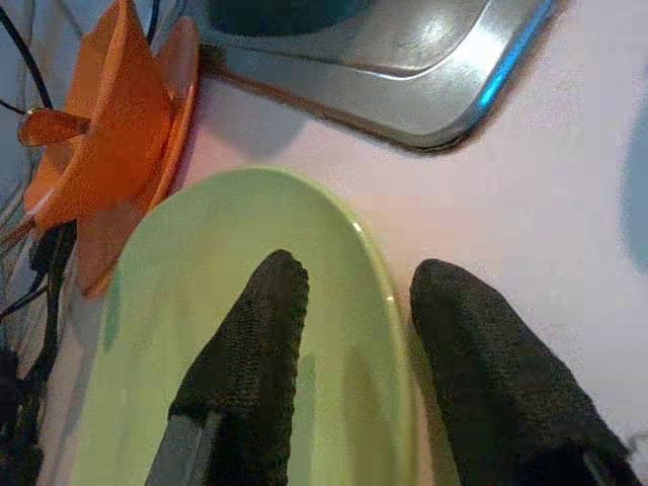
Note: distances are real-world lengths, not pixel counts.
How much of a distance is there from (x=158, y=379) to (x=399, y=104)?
0.170 metres

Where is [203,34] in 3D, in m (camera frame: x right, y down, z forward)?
(-0.093, -0.158, 0.307)

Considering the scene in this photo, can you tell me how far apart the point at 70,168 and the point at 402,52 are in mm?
188

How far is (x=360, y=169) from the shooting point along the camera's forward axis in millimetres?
145

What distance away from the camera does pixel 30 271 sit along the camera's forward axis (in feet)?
1.548

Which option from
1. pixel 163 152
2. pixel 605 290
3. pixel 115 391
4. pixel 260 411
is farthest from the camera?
pixel 163 152

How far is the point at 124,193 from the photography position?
276mm

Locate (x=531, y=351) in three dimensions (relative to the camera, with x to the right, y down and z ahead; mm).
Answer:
(34, 18, 67)

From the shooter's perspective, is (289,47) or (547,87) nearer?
(547,87)

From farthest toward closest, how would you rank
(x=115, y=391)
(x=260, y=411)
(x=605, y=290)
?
(x=115, y=391), (x=605, y=290), (x=260, y=411)

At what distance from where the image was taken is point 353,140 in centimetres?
15.2

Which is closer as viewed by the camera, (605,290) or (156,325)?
(605,290)

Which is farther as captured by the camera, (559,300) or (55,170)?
(55,170)

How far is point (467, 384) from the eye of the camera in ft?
0.234

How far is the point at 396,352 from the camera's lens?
10.4cm

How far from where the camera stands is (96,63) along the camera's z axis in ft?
1.108

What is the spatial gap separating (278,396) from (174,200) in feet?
0.564

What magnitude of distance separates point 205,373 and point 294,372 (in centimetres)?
1.9

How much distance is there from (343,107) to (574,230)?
99 millimetres

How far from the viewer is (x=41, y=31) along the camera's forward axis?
395 millimetres

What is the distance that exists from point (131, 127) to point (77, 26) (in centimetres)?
26.2

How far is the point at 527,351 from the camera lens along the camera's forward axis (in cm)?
6.7

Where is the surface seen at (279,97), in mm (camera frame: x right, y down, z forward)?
(-23, -73, 205)
